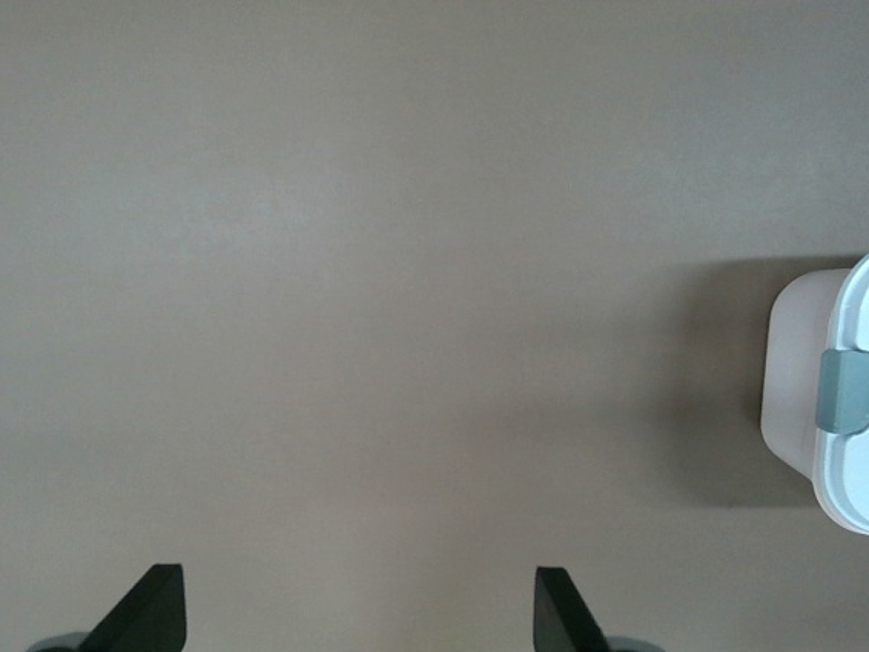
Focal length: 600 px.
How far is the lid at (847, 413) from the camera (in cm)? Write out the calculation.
Actual size ≈ 19.9 cm
Edge pixels: (847, 279), (847, 526)
Size in the image = 526 - 279 = 247 px
Distance from the camera = focal length · actual size / size in the image = 600 · 19.9 / 247 = 48.3 cm
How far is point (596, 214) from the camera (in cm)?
58.8
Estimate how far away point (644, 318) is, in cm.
60.5
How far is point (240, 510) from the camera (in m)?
0.667
